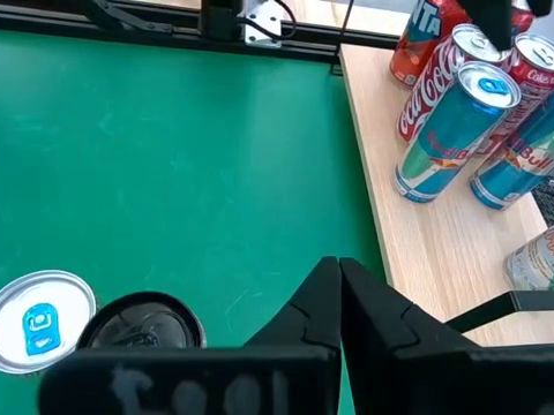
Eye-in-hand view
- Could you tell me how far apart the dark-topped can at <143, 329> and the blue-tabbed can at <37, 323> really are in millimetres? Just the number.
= 60
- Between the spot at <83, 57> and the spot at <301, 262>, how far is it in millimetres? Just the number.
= 380
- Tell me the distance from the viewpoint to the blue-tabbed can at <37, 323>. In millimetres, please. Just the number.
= 196
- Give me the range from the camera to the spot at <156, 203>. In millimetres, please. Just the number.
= 394
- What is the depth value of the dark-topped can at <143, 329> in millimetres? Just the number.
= 181
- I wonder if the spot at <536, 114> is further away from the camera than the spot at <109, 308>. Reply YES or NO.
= YES
